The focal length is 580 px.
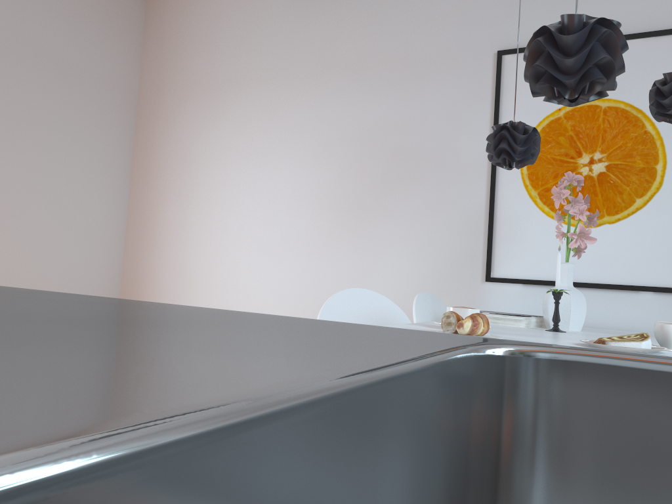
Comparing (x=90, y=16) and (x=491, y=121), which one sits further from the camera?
(x=90, y=16)

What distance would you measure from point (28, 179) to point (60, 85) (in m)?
0.57

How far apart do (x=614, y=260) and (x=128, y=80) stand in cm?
296

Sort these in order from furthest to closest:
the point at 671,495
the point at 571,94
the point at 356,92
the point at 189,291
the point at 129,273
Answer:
the point at 129,273 → the point at 189,291 → the point at 356,92 → the point at 571,94 → the point at 671,495

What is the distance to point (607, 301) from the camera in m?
2.36

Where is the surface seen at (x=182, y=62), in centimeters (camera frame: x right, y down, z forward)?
(-84, -113, 359)

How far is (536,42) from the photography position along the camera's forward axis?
6.02ft

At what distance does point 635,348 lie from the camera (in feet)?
4.30

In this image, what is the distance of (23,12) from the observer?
9.99ft

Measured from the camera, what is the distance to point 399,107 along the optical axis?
2.87 metres

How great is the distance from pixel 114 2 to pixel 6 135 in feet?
3.76

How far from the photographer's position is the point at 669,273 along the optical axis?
2257 millimetres

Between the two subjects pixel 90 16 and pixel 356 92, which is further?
pixel 90 16

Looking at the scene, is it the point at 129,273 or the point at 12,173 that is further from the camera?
the point at 129,273

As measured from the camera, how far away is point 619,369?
8.2 inches

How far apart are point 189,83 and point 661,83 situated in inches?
103

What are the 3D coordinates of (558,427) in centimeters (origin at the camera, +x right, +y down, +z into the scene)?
(9, 7, 21)

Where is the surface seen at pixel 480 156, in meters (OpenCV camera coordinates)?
(0.74, -0.41, 2.66)

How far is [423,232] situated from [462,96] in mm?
663

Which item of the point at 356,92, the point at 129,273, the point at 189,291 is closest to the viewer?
the point at 356,92

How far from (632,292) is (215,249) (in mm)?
2116

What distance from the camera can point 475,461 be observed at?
204 mm

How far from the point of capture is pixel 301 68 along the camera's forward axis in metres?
3.17
